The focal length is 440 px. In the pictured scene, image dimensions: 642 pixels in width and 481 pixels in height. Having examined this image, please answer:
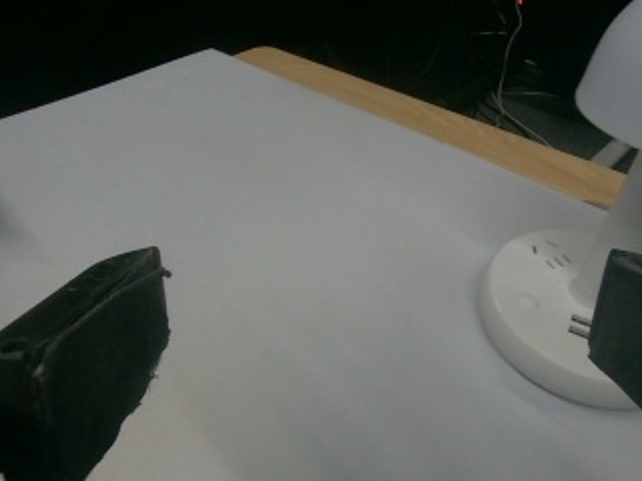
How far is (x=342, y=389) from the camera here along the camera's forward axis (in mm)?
245

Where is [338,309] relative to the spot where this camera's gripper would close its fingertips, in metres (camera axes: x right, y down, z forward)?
(0.000, 0.039, 0.175)

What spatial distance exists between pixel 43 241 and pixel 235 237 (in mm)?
153

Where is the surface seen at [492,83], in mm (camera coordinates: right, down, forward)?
(726, -666, 1816)

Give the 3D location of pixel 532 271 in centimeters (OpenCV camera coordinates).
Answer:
(13.0, 1.9, 26.4)

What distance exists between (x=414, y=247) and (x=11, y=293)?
28.9 cm

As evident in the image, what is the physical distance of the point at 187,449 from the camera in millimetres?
225

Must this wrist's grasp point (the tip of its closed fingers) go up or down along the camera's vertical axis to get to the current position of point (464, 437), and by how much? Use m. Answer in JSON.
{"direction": "down", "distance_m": 0.096}

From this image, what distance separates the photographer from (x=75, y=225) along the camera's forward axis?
360mm

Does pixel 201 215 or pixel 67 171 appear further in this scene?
pixel 67 171

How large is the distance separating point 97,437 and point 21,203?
0.397 metres

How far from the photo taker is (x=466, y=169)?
0.396 meters

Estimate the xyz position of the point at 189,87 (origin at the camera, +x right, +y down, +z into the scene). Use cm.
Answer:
(-16.4, -19.2, 54.8)

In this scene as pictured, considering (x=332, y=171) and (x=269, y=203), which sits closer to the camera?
(x=269, y=203)

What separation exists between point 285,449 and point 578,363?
156mm

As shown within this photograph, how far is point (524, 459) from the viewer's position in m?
0.213

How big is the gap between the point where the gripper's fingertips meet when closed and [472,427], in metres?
0.162

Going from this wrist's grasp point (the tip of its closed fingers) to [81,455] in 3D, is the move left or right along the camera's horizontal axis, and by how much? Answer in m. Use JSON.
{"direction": "left", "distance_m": 0.046}

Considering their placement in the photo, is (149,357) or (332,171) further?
(332,171)

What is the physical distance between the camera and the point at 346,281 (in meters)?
0.304

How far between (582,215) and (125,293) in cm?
36.6

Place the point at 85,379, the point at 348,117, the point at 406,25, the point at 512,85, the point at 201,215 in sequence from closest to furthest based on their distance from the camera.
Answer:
the point at 85,379 → the point at 201,215 → the point at 348,117 → the point at 406,25 → the point at 512,85

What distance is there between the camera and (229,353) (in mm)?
266

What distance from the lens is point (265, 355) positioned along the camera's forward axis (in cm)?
26.4

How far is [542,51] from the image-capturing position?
178.3 cm

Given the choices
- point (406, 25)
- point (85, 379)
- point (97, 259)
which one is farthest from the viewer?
point (406, 25)

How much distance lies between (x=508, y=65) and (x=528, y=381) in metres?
1.955
